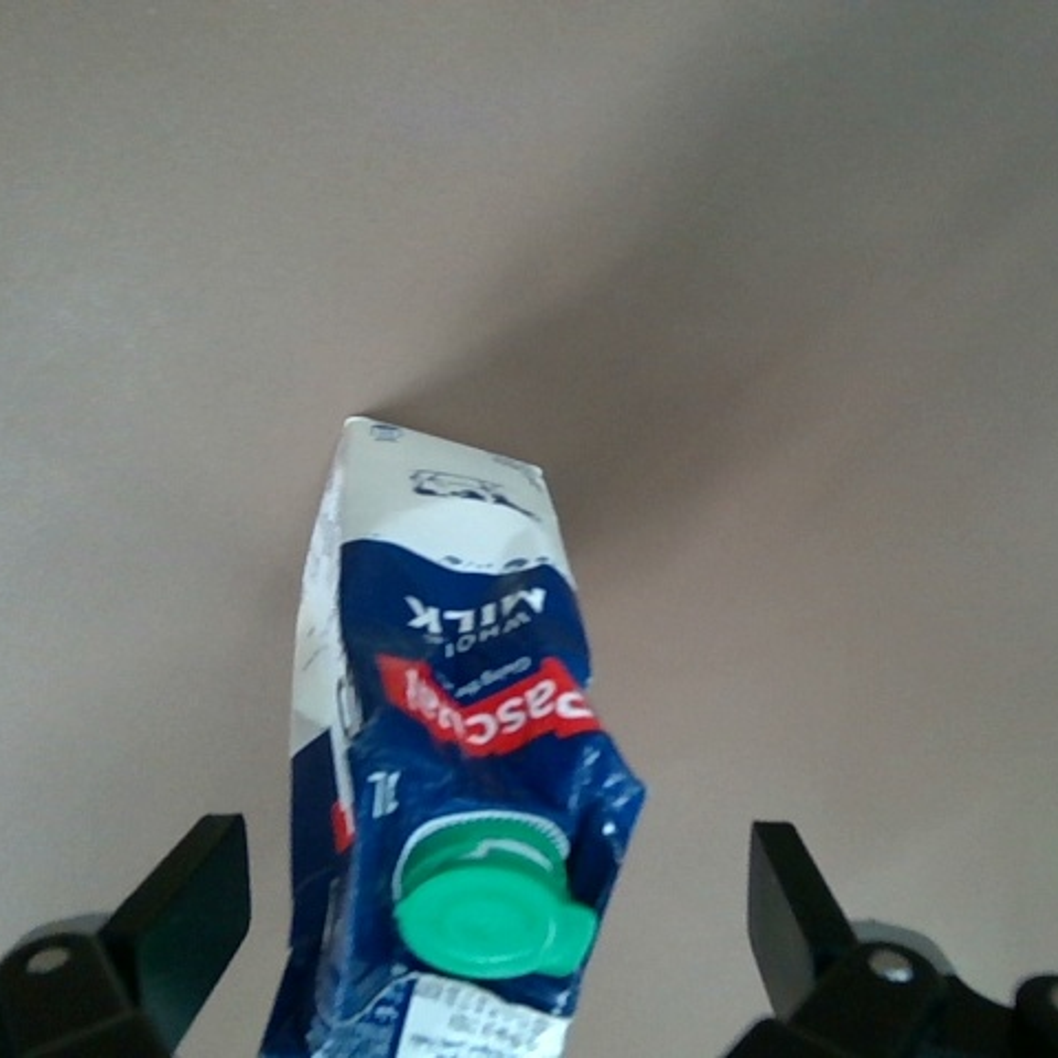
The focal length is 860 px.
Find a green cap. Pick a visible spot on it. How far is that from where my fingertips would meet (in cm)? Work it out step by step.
Where the fingertips would meet: at (507, 843), depth ~ 16.4 cm
Green cap: at (486, 909), depth ~ 15.1 cm
Forward = object depth - fingertip depth = 15.1 - 16.4 = -1.3 cm
Right of the fingertips ~ -0.3 cm
Down from the fingertips ~ 0.7 cm
Distance = sqrt(forward**2 + right**2 + down**2) = sqrt((-1.3)**2 + (-0.3)**2 + 0.7**2) = 1.5 cm
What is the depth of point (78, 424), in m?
0.293
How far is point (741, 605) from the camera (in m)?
0.368
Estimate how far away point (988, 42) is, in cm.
28.8
